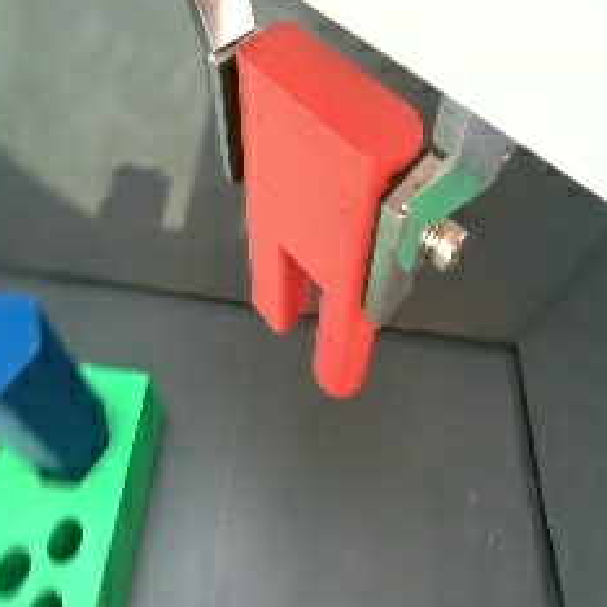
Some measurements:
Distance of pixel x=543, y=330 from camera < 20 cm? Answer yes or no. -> No.
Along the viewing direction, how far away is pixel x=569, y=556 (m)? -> 0.296 m.
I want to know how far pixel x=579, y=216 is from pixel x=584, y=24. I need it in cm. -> 35.9 cm.
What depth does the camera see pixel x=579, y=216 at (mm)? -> 356 mm.
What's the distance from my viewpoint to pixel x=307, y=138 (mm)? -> 117 mm.
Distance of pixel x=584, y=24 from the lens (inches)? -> 2.3 in.
